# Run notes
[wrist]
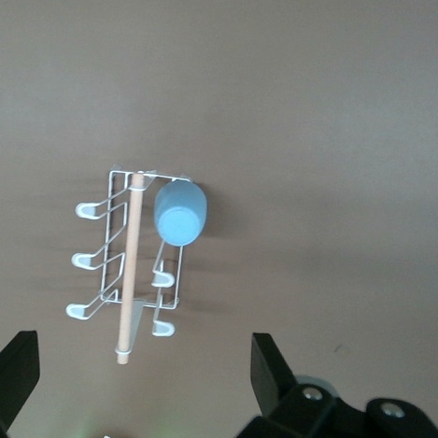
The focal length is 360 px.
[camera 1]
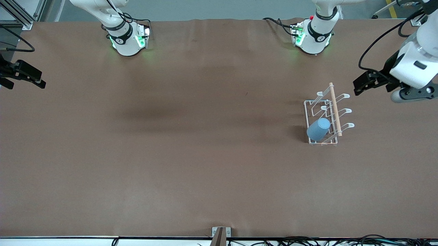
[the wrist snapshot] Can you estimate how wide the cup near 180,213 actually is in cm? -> I'd put it at 6.7 cm.
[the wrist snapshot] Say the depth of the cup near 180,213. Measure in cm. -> It's about 44.3 cm away.
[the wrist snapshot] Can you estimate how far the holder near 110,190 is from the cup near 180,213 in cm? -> The distance is about 20.0 cm.
